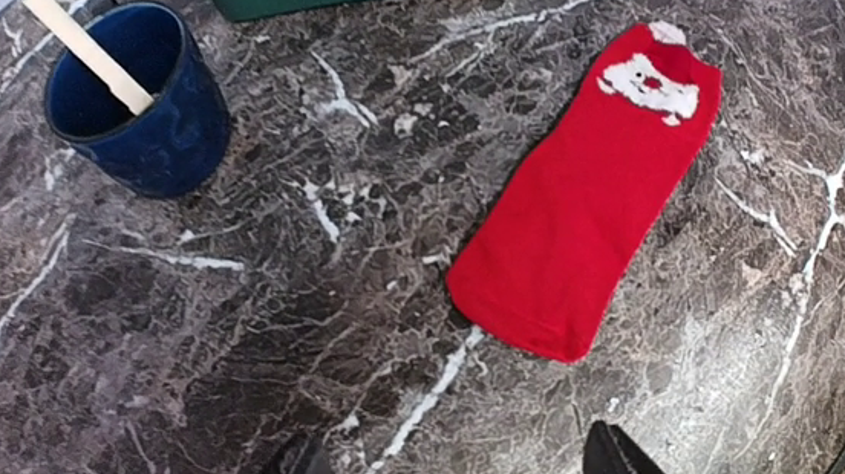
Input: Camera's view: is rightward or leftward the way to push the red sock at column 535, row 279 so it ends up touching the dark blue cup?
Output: leftward
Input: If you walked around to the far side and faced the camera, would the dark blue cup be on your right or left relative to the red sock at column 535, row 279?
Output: right
